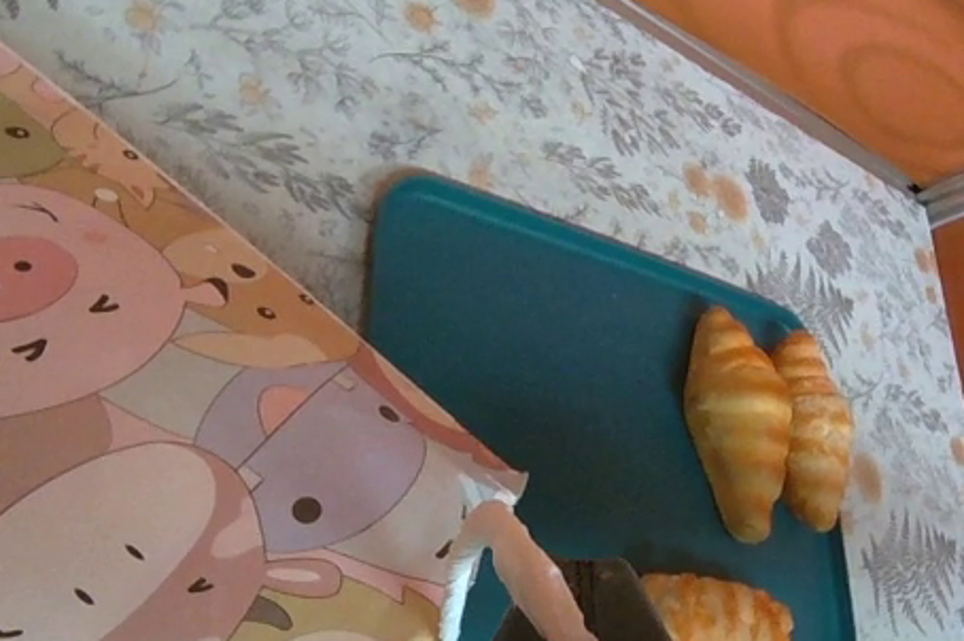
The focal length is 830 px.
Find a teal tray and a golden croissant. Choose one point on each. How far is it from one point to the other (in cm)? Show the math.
Teal tray: pixel (540, 327), depth ≈ 48.2 cm
Golden croissant: pixel (737, 402), depth ≈ 51.1 cm
Offset across the image ≈ 12.9 cm
Depth offset = 51.1 − 48.2 = 2.9 cm
Total distance = √(offset across the image² + depth offset²) = √(12.9² + 2.9²) = 13.2 cm
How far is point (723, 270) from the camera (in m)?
0.627
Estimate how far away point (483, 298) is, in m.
0.461
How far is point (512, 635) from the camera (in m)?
0.073
